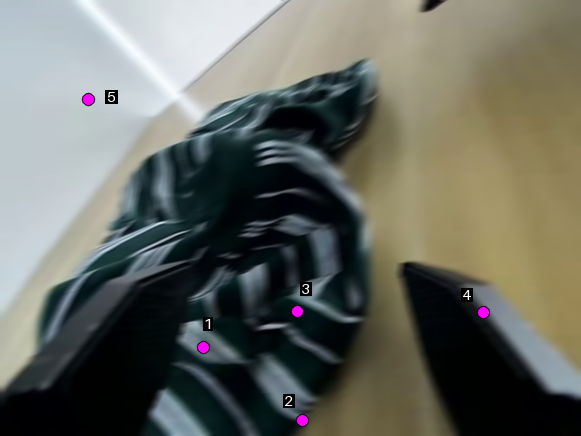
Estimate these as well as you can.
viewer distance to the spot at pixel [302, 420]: 4.5 inches.
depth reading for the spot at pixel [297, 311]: 4.5 inches.
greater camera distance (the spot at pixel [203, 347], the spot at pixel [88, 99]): The spot at pixel [88, 99].
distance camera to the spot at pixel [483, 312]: 2.4 inches.
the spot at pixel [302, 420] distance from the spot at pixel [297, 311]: 1.8 inches.
